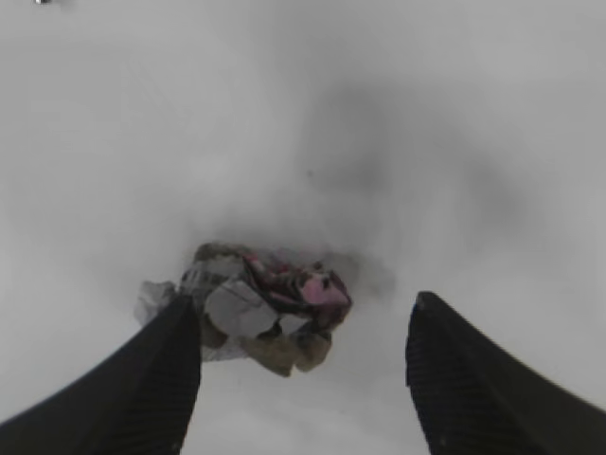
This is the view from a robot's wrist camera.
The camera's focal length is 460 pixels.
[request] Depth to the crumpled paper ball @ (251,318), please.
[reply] 11.8 cm.
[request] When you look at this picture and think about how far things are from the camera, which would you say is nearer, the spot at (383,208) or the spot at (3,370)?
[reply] The spot at (383,208).
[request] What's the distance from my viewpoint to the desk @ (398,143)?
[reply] 12.1 cm.
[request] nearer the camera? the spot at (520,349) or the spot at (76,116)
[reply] The spot at (76,116).
